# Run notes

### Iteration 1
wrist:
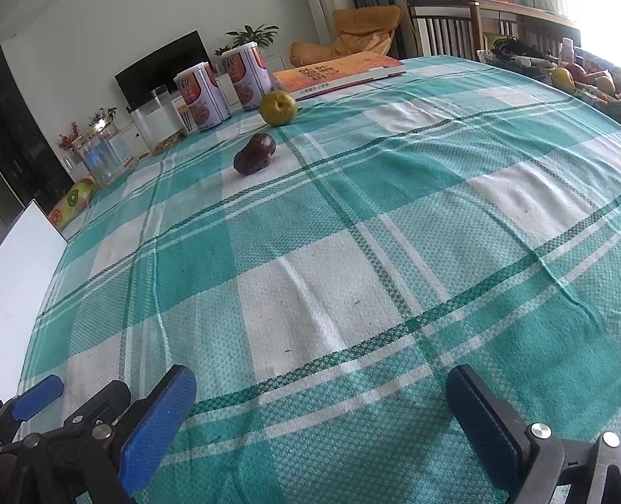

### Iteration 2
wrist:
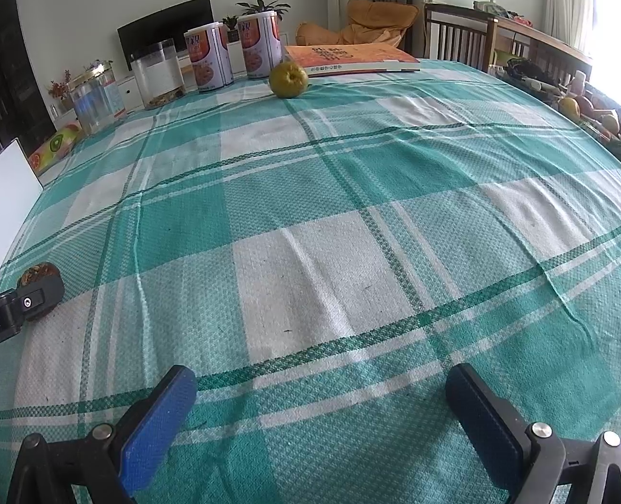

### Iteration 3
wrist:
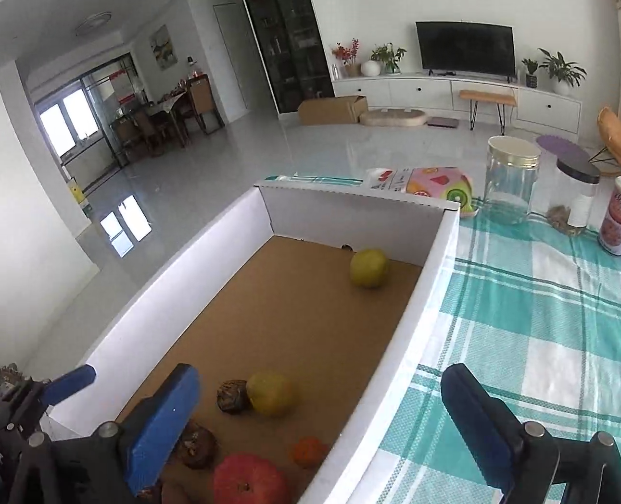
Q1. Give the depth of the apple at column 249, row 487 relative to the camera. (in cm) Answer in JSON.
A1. {"value_cm": 17.7}

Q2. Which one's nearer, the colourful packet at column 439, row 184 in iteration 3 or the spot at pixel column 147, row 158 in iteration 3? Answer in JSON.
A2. {"value": "colourful packet at column 439, row 184 in iteration 3"}

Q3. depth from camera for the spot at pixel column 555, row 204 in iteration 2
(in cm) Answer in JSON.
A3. {"value_cm": 16.8}

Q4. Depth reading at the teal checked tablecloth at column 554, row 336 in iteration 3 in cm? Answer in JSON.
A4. {"value_cm": 24.5}

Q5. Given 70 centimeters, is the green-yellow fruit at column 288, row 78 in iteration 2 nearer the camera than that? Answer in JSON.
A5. {"value": true}

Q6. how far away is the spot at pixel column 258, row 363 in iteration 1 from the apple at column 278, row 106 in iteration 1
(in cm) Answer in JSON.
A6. {"value_cm": 31.1}

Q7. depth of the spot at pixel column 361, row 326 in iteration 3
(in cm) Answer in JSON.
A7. {"value_cm": 32.7}

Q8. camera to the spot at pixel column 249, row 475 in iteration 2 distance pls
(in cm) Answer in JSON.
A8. {"value_cm": 8.3}

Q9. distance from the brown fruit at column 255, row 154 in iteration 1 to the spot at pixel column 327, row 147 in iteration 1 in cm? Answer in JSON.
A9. {"value_cm": 6.8}

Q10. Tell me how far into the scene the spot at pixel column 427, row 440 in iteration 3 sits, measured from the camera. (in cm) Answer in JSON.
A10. {"value_cm": 21.5}

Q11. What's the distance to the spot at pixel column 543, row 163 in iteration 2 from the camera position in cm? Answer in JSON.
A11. {"value_cm": 20.9}

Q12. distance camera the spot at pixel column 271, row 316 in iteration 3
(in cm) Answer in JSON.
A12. {"value_cm": 37.1}

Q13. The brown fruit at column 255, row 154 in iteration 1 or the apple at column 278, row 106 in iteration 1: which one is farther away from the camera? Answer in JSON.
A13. {"value": "apple"}

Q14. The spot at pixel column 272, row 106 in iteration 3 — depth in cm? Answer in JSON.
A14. {"value_cm": 402.8}

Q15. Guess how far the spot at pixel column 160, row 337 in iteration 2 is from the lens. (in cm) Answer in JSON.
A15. {"value_cm": 12.6}

